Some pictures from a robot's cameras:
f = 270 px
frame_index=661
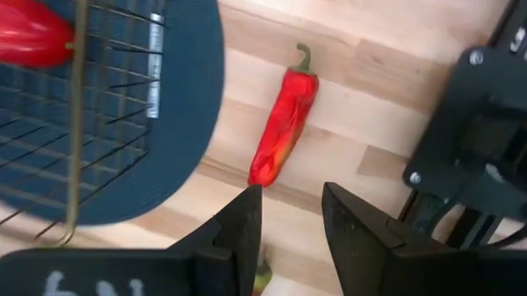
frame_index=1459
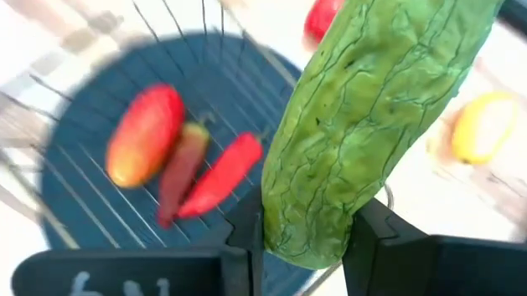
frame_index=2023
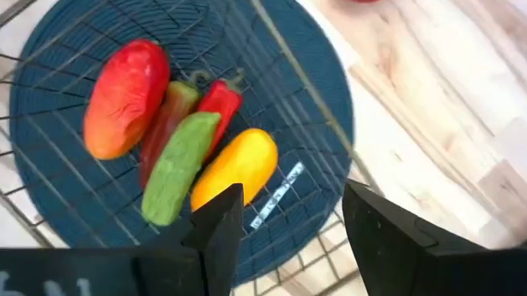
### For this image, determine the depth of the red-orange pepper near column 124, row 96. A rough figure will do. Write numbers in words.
Twenty-three centimetres.

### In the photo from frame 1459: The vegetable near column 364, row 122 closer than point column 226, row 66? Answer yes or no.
Yes.

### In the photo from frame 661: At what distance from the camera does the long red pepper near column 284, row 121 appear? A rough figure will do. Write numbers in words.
Twenty-three centimetres.

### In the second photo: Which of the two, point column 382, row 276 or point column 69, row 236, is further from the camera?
Point column 69, row 236.

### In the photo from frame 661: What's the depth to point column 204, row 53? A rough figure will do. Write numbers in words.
Twenty-six centimetres.

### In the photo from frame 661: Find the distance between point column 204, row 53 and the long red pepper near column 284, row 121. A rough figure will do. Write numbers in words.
Ten centimetres.

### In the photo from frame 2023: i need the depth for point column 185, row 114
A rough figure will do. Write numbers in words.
Twenty-six centimetres.

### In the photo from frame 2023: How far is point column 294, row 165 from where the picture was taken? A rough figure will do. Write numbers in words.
Thirty-one centimetres.

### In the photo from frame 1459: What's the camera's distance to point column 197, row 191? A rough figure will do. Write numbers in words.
Thirty-two centimetres.

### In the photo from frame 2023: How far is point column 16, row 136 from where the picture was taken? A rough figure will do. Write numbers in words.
Twenty-nine centimetres.

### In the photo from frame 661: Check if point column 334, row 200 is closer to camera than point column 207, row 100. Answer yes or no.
Yes.

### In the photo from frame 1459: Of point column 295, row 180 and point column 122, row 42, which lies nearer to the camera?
Point column 295, row 180.

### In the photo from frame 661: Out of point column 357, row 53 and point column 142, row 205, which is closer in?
Point column 357, row 53.

